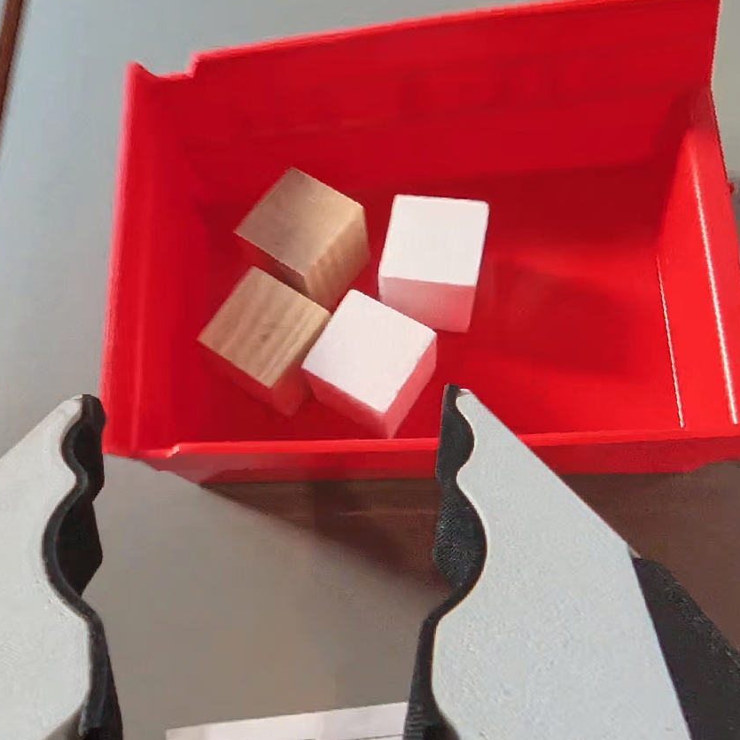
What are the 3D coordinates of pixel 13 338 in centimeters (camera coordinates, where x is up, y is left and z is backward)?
(1.7, 23.2, -43.7)

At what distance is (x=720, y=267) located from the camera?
37.0 centimetres

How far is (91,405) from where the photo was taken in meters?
0.12

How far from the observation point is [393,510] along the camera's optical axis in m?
0.38

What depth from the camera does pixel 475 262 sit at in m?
0.38

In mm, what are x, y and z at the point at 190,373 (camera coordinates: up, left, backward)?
(-6, 107, -404)

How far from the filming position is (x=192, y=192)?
44.3 cm

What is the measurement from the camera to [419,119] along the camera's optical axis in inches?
16.45

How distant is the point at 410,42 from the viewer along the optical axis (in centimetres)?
37.8

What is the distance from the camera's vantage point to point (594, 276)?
427mm

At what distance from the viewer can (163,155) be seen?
0.40 meters
